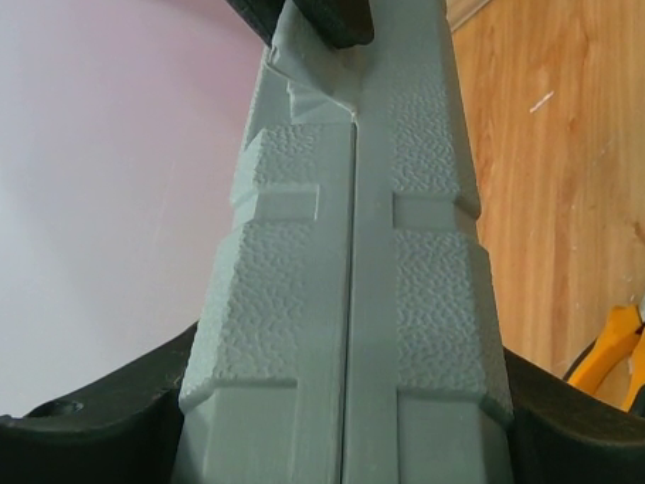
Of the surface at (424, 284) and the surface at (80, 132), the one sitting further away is the surface at (80, 132).
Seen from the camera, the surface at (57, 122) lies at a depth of 70.9 centimeters.
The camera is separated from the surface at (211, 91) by 79.3 centimeters.
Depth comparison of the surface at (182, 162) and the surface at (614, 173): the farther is the surface at (182, 162).
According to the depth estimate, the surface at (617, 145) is 33.9 centimeters from the camera.
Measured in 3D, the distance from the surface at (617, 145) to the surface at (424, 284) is 31.9 centimeters.
